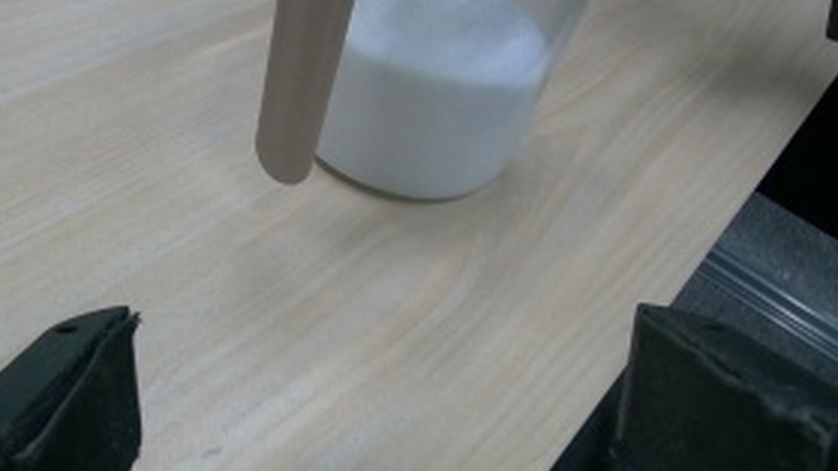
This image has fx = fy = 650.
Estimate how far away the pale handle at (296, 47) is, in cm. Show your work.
True size ≈ 1.6 cm
Edges: (270, 39), (336, 59)
Apparent size = √((336 - 270)² + (59 - 39)²) = 69 px
Depth = focal length · true size / apparent size = 650 · 1.6 / 69 = 15.1 cm
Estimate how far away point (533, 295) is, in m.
0.195
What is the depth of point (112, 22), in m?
0.242
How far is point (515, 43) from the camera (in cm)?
17.0
